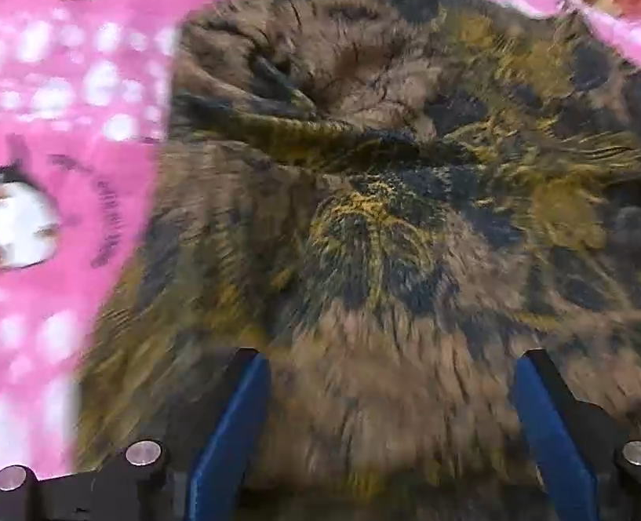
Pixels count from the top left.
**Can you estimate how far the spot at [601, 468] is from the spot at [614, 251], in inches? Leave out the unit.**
6.4

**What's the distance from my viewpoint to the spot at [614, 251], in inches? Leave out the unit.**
7.7

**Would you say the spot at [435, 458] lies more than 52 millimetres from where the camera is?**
Yes

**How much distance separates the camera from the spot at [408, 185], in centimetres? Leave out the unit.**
18.9

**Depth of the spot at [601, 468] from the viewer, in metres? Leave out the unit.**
0.066

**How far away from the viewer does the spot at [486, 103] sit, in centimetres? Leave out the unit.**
22.5

